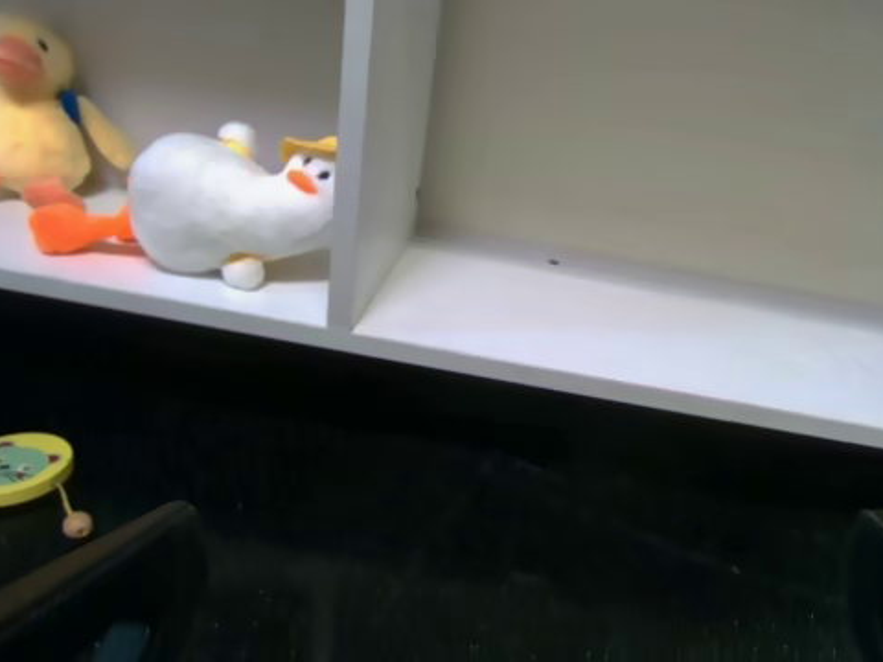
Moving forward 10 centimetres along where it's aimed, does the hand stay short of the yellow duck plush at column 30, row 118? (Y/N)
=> Y
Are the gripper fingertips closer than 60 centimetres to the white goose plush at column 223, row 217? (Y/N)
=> Y
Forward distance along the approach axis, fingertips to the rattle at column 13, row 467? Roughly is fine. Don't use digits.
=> fifteen centimetres
